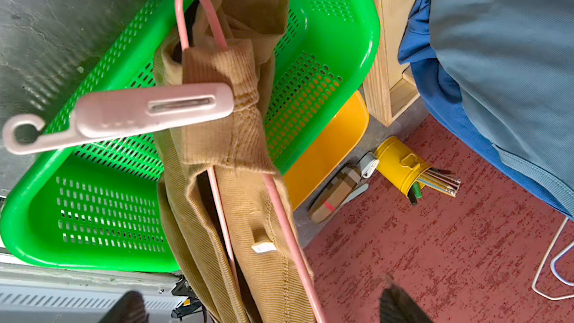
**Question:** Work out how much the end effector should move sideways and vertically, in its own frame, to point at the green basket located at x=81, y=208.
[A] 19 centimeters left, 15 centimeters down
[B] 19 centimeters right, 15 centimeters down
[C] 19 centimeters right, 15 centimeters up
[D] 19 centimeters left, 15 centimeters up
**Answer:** [A] 19 centimeters left, 15 centimeters down

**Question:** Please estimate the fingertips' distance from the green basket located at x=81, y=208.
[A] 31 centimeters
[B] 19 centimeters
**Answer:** [A] 31 centimeters

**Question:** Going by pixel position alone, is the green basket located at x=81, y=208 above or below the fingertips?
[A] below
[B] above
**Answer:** [B] above

